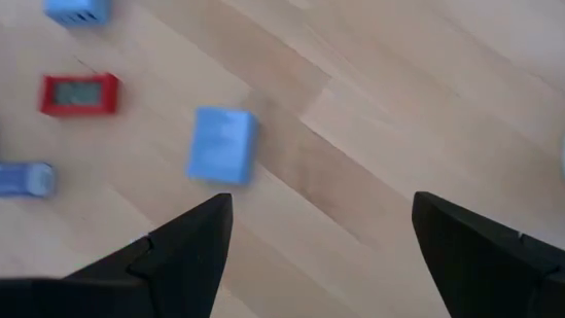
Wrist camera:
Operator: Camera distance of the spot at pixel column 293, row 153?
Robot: 275 mm
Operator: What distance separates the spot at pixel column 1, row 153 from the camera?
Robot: 311 mm
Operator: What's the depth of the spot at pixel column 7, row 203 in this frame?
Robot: 302 mm
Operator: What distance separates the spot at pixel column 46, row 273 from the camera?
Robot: 288 mm
